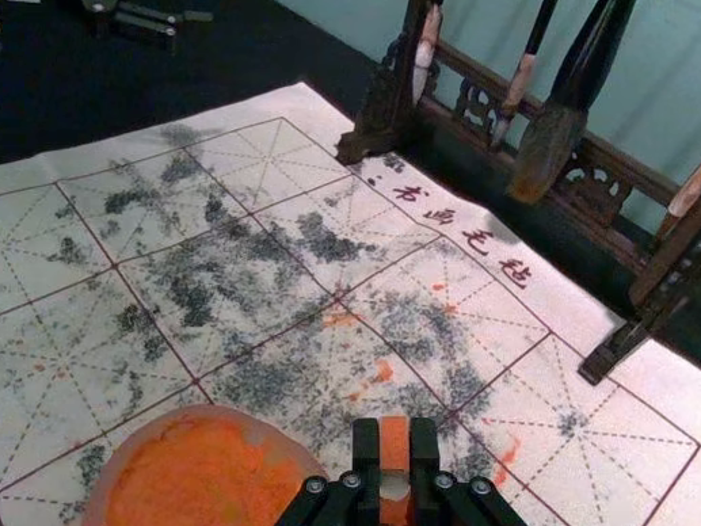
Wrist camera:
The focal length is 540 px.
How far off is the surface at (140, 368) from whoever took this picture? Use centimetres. In this image, the depth of the surface at (140, 368) is roughly 29.2 centimeters.
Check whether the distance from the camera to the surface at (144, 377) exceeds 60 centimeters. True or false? False
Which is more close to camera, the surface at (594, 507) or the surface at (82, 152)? Weighing the surface at (594, 507) against the surface at (82, 152) for camera distance, the nearer is the surface at (594, 507).
